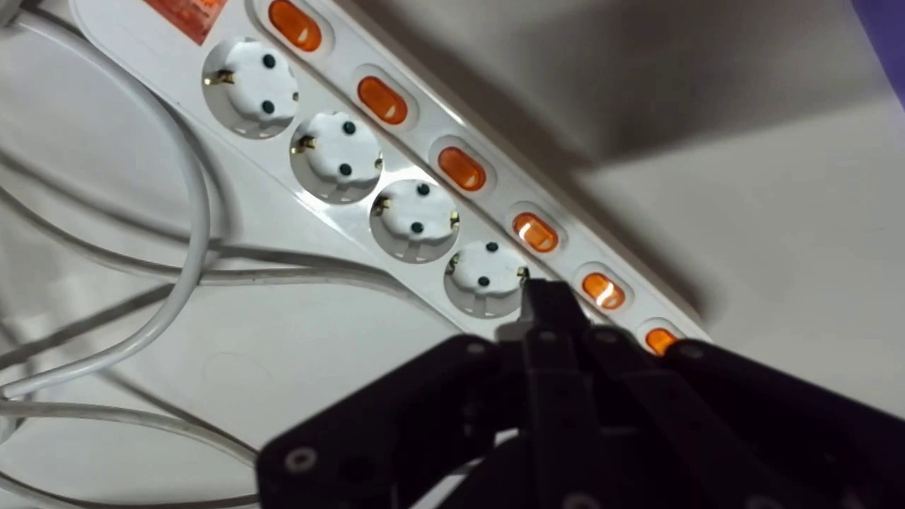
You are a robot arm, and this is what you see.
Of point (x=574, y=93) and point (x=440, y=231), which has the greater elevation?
point (x=440, y=231)

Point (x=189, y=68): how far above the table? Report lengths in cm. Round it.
4 cm

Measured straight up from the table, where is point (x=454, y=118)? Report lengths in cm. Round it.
3 cm

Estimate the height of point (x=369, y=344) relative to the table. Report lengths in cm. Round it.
0 cm

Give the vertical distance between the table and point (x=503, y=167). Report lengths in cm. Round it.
3 cm

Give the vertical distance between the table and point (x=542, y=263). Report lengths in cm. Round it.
4 cm

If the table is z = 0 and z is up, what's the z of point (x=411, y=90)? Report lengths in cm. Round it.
3 cm

